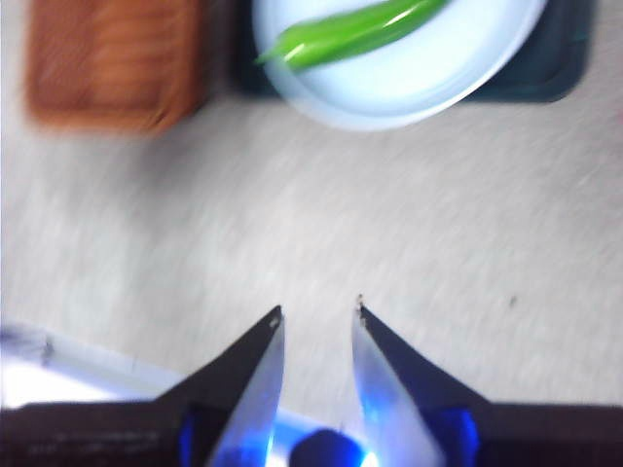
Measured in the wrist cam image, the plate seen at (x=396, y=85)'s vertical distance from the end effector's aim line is 57 millimetres up.
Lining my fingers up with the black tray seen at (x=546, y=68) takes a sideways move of 144 millimetres right.
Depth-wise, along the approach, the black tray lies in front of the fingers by 182 millimetres.
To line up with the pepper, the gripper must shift right.
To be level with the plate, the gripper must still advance 218 millimetres.
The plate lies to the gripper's right.
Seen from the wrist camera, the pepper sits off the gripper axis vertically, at 88 millimetres up.
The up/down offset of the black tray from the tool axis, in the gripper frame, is 68 millimetres up.
